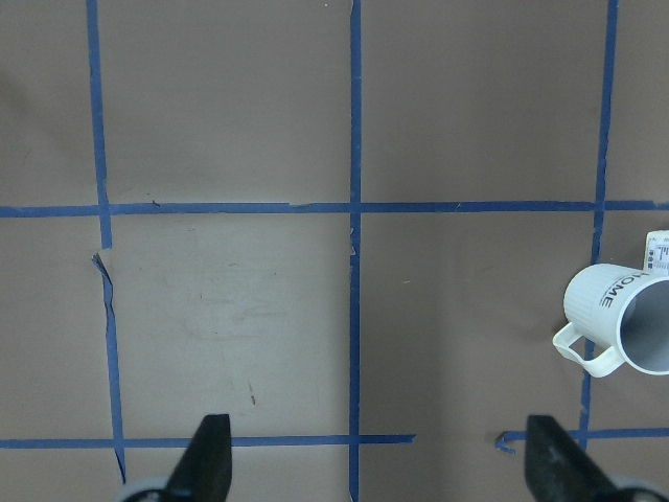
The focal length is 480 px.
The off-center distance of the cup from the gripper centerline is 8.5 in right.
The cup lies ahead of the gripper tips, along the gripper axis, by 9.5 in.
